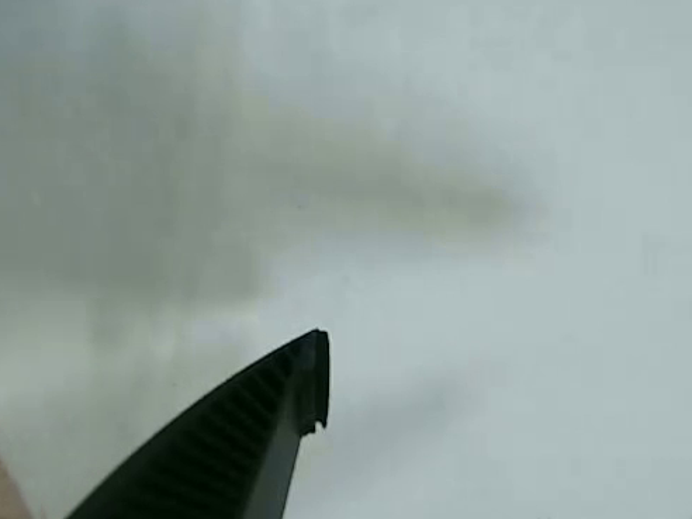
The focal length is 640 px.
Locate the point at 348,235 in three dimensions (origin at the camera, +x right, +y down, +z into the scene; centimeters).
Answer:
(0.0, -0.5, 14.1)

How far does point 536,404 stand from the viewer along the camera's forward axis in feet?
0.563

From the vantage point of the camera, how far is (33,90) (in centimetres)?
11.6

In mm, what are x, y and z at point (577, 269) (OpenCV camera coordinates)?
(58, 2, 160)

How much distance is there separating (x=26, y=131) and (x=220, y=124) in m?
0.035

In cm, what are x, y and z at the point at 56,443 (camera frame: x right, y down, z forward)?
(-6.3, 4.0, 14.0)

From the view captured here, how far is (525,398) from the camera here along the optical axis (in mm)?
170

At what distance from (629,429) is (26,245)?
0.164 meters

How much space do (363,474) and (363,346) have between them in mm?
37

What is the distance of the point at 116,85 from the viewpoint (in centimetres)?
11.9

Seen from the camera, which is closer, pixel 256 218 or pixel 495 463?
pixel 256 218

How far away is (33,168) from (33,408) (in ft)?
0.170

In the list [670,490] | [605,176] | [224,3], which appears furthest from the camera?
[670,490]

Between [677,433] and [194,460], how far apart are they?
15.6 cm

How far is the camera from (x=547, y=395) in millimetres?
172

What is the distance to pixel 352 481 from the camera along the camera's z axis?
0.165 m

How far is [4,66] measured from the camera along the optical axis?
11.3cm

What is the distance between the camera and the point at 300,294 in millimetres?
143

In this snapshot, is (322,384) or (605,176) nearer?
(322,384)

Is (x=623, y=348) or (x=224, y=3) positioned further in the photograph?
(x=623, y=348)

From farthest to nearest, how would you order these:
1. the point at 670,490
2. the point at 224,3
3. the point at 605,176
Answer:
the point at 670,490, the point at 605,176, the point at 224,3

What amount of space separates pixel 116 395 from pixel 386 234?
0.069 metres

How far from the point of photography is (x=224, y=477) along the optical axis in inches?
3.51
